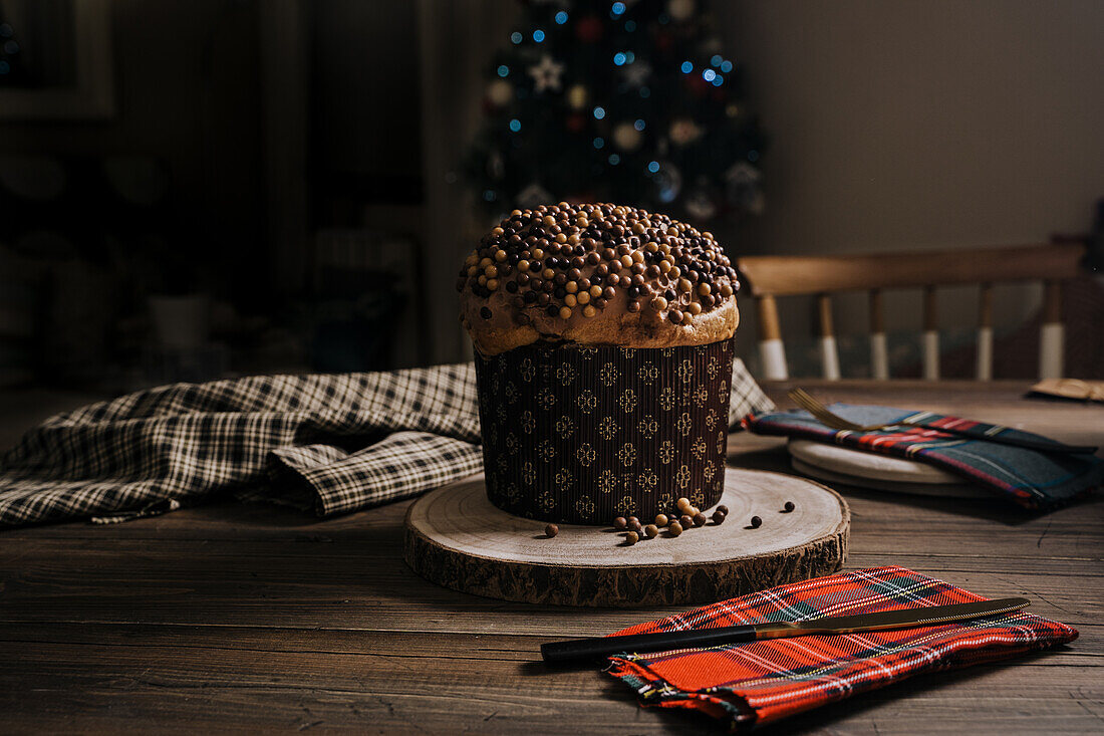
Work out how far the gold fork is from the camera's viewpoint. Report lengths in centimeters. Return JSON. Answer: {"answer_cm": 91.5}
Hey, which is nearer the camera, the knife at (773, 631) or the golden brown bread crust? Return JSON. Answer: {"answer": "knife"}
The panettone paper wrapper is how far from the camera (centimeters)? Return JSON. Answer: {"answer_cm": 72.7}
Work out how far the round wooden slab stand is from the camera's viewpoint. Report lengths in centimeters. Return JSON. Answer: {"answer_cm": 65.9}
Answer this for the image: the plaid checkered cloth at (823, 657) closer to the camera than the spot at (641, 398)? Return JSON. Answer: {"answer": true}
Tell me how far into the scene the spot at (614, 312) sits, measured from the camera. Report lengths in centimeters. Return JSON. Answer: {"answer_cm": 71.8}
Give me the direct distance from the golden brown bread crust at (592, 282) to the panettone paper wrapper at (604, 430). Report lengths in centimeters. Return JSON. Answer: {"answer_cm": 8.0}
